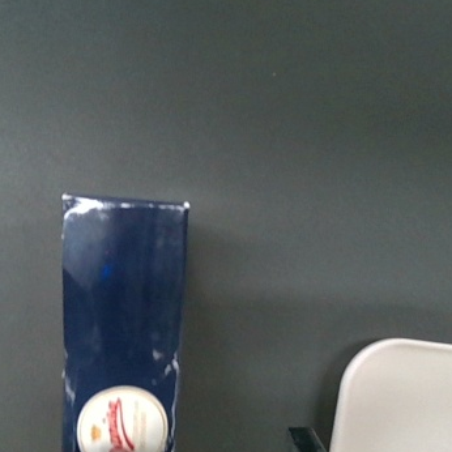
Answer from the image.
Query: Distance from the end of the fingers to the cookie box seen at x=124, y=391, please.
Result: About 17 millimetres.
